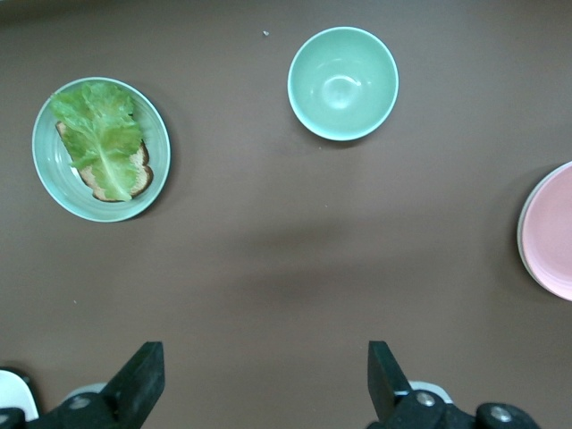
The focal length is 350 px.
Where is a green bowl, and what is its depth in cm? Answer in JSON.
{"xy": [342, 76], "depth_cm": 45.8}
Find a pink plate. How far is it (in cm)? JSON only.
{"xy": [545, 222], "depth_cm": 47.1}
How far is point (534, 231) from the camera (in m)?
0.470
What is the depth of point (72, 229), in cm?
52.2
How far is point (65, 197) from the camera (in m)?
0.503
